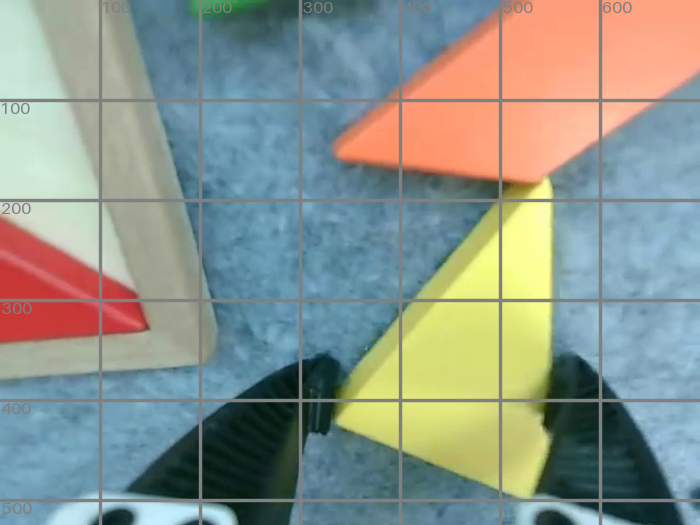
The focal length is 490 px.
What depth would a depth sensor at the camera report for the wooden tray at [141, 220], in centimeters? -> 8.3 centimeters
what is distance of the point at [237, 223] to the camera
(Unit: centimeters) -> 9.4 centimeters
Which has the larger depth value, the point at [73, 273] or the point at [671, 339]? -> the point at [671, 339]
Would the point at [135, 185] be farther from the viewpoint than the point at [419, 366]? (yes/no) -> no
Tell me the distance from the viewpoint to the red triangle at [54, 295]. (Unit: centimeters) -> 8.8 centimeters
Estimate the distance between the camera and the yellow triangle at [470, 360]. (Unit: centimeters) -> 10.5 centimeters
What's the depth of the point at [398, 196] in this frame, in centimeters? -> 9.3 centimeters
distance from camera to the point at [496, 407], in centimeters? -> 11.2 centimeters
